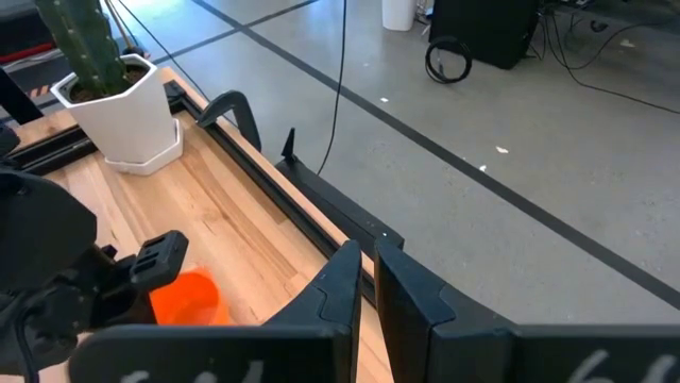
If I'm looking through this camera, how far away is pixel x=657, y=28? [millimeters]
About 2047 mm

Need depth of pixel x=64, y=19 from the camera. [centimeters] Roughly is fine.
About 40 cm

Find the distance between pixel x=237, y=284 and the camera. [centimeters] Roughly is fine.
About 43 cm

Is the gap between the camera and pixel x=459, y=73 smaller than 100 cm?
No

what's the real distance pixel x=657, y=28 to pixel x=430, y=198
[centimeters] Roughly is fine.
About 186 cm

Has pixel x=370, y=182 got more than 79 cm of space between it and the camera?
Yes

